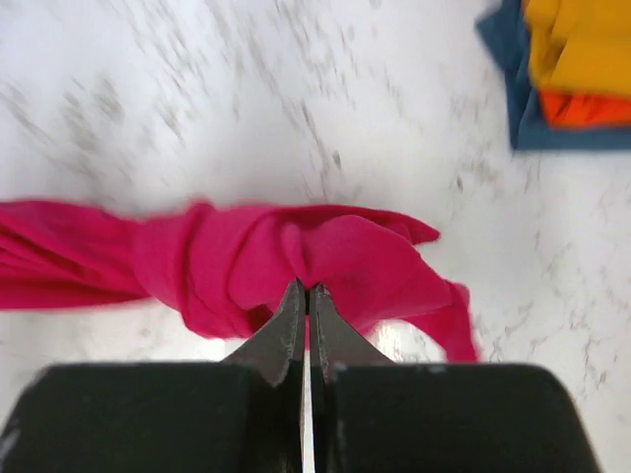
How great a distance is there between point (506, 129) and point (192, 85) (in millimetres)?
343

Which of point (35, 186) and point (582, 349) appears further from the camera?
point (35, 186)

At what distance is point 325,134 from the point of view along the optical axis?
41.1 centimetres

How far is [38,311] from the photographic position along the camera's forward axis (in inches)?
15.94

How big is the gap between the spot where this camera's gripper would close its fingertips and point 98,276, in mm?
297

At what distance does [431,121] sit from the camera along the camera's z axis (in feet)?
1.332

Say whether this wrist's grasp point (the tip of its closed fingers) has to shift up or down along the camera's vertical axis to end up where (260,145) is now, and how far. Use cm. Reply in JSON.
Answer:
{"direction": "up", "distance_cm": 12.0}

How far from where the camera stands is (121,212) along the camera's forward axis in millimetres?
413

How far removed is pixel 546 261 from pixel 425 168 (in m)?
0.151

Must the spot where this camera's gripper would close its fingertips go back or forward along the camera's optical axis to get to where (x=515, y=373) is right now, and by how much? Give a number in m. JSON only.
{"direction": "back", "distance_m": 0.116}

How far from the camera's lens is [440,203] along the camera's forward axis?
0.394 metres

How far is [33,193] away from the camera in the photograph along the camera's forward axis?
1.386 feet

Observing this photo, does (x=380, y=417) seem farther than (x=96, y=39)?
No

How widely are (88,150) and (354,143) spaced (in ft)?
0.967

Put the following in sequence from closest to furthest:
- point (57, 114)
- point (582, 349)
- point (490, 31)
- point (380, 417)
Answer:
point (380, 417)
point (582, 349)
point (490, 31)
point (57, 114)

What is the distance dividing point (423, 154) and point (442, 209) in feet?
0.201

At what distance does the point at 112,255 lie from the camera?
0.356m

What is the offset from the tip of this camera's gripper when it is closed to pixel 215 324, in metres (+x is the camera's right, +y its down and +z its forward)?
(-0.083, 0.055, 0.185)

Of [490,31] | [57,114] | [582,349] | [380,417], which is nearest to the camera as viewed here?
[380,417]

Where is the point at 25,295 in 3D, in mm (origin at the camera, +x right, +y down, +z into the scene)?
(-276, 55, 364)

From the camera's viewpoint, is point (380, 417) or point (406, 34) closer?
point (380, 417)

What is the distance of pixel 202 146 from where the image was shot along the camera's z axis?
418mm

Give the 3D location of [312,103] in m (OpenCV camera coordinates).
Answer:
(-0.002, -0.145, 0.417)

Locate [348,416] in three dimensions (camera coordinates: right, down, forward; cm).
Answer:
(0.3, 1.5, 3.2)

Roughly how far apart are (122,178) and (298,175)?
0.632 feet

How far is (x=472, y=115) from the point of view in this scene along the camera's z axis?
1.326 feet

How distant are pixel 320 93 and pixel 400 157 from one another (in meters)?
0.112
